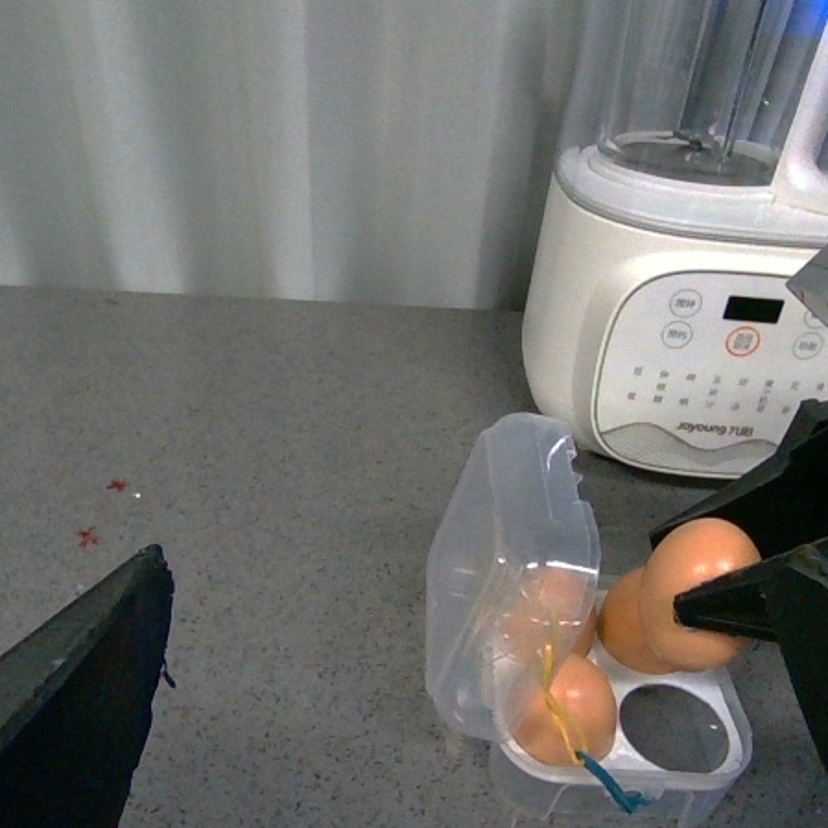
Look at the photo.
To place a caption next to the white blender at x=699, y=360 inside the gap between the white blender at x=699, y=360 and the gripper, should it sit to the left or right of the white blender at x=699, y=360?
left

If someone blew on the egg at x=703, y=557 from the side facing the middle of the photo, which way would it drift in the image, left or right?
right

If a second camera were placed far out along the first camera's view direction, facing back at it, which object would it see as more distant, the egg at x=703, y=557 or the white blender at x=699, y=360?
the egg

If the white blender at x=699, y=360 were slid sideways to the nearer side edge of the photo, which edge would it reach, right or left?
right

